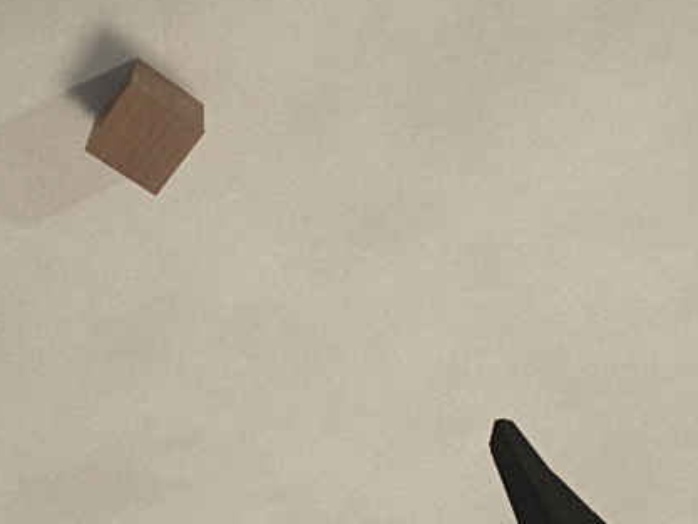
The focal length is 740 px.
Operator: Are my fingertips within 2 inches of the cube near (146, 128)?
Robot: no
